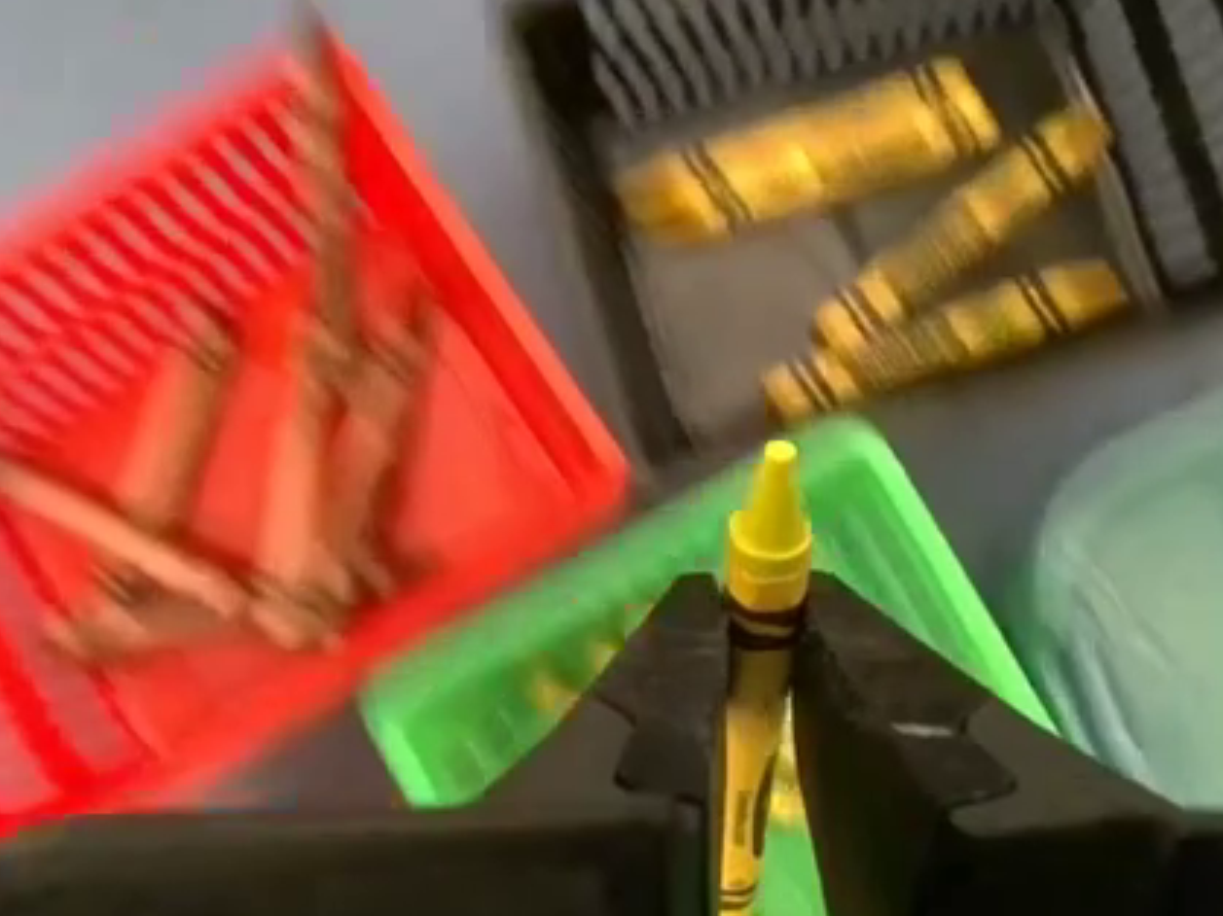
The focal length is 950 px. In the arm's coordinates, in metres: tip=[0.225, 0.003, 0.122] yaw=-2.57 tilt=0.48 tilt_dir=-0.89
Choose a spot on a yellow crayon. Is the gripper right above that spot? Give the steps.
Yellow crayon: pixel (760, 622)
Going straight down, the gripper lands at: (736, 603)
Offset right in the image ≈ 0.000 m
Offset up in the image ≈ 0.001 m
Image right, in the arm's axes = (cos(yaw), sin(yaw)) = (cos(-2.57), sin(-2.57)) = (-0.841, -0.541)
Image up, in the arm's axes = (-sin(yaw), cos(yaw)) = (0.541, -0.841)
Move = offset right · image right + offset up · image up = 0.000 · (-0.841, -0.541) + 0.001 · (0.541, -0.841) = (0.001, -0.001) m
Target = tip + move = (0.225, 0.003) + (0.001, -0.001) = (0.226, 0.002) m
Length of the move = √(0.001² + (-0.001)²) = 0.001 m
Lined up (within 0.02 m)? 0.001 < 0.02, so yes
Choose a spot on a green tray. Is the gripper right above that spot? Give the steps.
Green tray: pixel (462, 698)
Going straight down, the gripper lands at: (736, 603)
Offset right in the image ≈ -0.057 m
Offset up in the image ≈ -0.019 m
Image right, in the arm's axes = (cos(yaw), sin(yaw)) = (cos(-2.57), sin(-2.57)) = (-0.841, -0.541)
Image up, in the arm's axes = (-sin(yaw), cos(yaw)) = (0.541, -0.841)
Move = offset right · image right + offset up · image up = -0.057 · (-0.841, -0.541) + (-0.019) · (0.541, -0.841) = (0.038, 0.047) m
Target = tip + move = (0.225, 0.003) + (0.038, 0.047) = (0.263, 0.050) m
Length of the move = √(0.038² + 0.047²) = 0.060 m
Lined up (within 0.02 m)? 0.060 ≥ 0.02, so no
